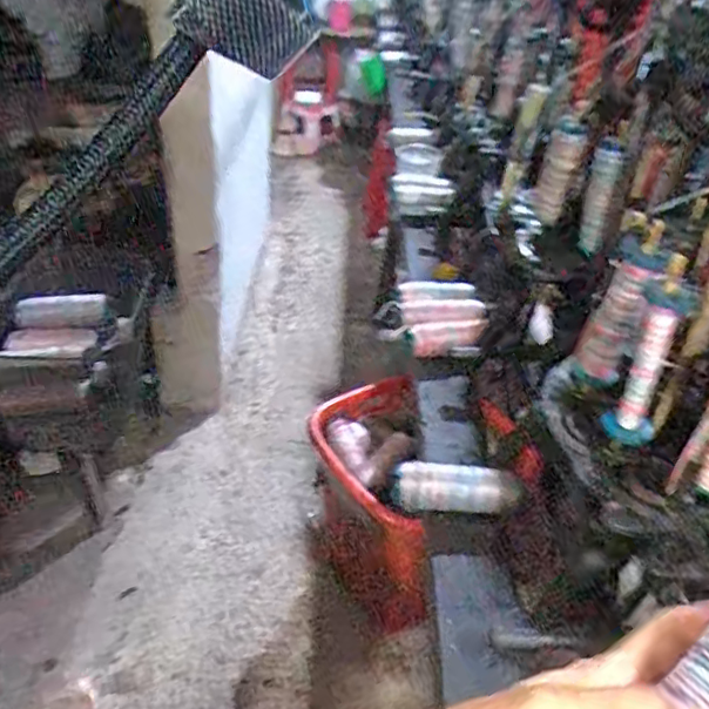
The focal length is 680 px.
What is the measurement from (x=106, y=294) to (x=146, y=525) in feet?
2.053

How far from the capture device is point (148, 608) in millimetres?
1359

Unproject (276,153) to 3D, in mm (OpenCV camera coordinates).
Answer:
(-314, -811, 2720)

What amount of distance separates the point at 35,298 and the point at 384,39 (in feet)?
6.205

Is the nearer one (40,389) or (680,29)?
(680,29)

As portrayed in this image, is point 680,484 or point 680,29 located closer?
point 680,484

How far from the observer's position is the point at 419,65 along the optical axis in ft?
6.370

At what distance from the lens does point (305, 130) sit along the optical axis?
9.269 ft

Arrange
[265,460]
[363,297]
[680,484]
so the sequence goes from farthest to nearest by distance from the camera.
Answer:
1. [363,297]
2. [265,460]
3. [680,484]

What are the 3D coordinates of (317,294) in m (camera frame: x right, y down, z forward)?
(-0.123, -0.201, 2.241)

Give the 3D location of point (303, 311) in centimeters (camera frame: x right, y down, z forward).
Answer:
(-16.4, -13.8, 217.1)

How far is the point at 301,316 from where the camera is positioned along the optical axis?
2.146 metres

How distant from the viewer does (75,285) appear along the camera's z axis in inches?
40.73

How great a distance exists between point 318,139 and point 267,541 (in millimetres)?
1890

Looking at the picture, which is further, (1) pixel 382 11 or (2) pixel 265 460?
(1) pixel 382 11

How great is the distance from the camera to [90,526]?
143.7 cm

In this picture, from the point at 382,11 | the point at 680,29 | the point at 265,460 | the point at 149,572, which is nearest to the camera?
the point at 680,29

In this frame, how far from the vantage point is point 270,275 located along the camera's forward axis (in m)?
2.259

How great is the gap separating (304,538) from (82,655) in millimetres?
473

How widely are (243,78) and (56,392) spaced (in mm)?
874

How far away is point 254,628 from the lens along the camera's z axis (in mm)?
1321

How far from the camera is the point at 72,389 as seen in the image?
42.15 inches

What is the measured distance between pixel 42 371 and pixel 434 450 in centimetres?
58.9
